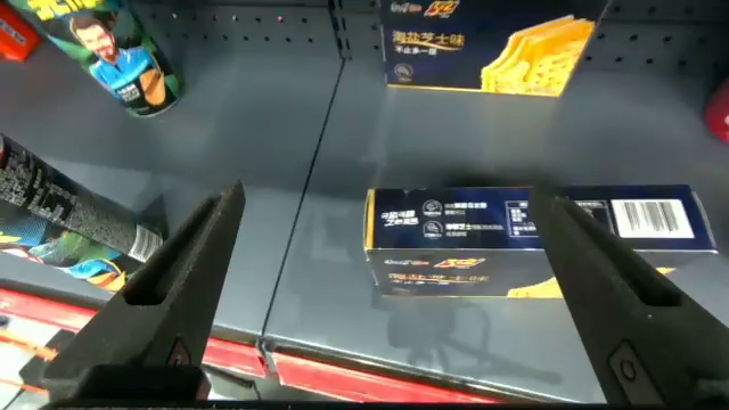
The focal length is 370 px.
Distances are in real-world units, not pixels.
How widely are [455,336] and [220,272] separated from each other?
0.204 meters

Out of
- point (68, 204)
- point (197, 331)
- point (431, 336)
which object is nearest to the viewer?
point (197, 331)

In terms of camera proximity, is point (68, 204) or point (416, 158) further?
point (416, 158)

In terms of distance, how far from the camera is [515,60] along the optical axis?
31.2 centimetres

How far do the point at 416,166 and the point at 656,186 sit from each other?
0.174m

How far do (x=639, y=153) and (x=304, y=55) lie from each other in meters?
0.325

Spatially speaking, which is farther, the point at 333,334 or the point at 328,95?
the point at 328,95

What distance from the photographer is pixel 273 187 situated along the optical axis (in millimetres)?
333

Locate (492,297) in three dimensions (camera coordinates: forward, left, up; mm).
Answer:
(270, -93, -69)

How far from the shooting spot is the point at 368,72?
379 mm

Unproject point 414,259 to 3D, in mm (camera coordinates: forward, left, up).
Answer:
(193, -26, -29)

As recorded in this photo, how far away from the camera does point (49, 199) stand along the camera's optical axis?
210 mm

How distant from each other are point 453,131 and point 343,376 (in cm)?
22.1

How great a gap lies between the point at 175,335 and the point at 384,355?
20.9 cm

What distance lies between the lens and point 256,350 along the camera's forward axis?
0.912 feet

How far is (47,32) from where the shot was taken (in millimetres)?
301

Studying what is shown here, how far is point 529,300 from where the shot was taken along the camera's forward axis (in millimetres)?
267

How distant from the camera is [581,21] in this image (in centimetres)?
27.1

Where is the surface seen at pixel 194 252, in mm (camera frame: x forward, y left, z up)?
(88, 40, -12)

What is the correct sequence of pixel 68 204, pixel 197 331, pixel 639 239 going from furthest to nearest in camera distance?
1. pixel 68 204
2. pixel 639 239
3. pixel 197 331

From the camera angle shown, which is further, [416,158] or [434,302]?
[416,158]

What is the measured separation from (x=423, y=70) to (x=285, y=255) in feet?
0.671

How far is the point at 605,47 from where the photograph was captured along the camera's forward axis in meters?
0.327
